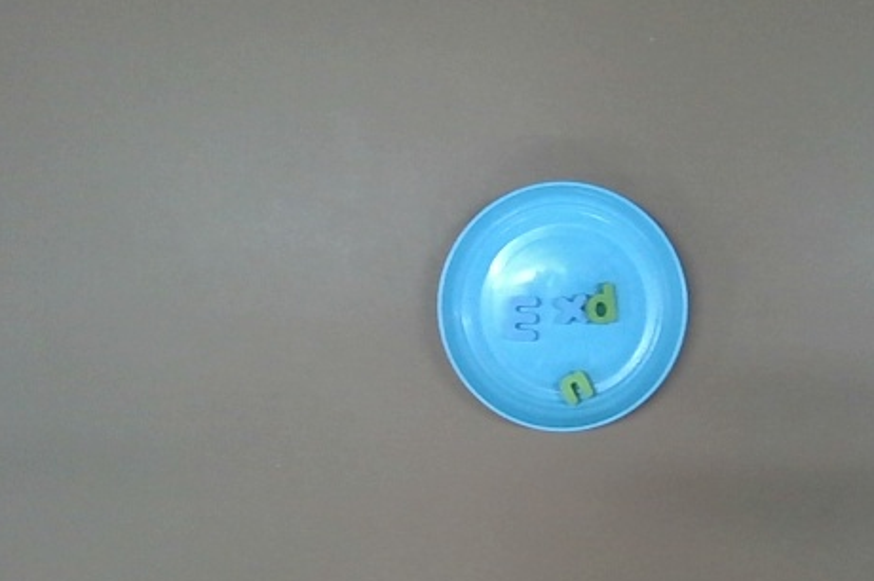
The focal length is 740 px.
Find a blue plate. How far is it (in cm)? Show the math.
Pixel: (489, 266)
Edge pixels: (437, 307), (688, 307)
Apparent size = 688 - 437 = 251 px
True size ≈ 20.1 cm
Depth = focal length · true size / apparent size = 740 · 20.1 / 251 = 59.3 cm
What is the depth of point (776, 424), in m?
0.620
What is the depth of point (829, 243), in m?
0.599
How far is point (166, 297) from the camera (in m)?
0.625
